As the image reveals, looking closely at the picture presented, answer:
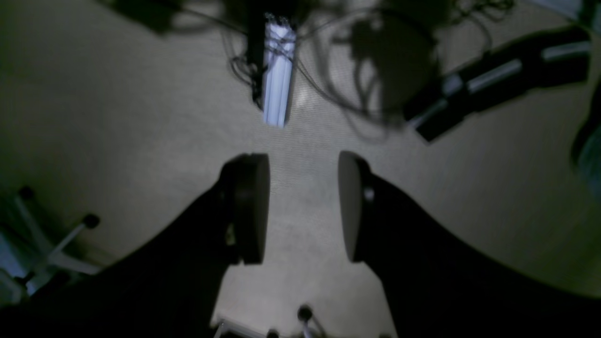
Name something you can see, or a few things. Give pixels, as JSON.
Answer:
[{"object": "bright strip", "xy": [278, 75]}]

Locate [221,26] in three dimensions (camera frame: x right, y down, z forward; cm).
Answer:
(-8.5, -15.3, 27.5)

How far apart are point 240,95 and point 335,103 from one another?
116 mm

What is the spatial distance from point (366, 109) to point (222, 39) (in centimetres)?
18.3

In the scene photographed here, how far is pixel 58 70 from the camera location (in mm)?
330

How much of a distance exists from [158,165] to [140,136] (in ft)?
0.151

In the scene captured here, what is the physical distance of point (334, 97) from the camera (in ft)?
1.023

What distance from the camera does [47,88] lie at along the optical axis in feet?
1.128

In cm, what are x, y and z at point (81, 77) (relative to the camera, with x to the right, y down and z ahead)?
(-28.4, -11.9, 33.0)

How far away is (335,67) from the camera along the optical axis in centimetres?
29.4

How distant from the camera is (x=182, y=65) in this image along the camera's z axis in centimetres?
30.5

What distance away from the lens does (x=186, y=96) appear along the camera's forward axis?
323 mm

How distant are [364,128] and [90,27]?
34.7cm

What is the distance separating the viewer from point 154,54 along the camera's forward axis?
303mm

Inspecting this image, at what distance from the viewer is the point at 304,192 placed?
0.379 metres
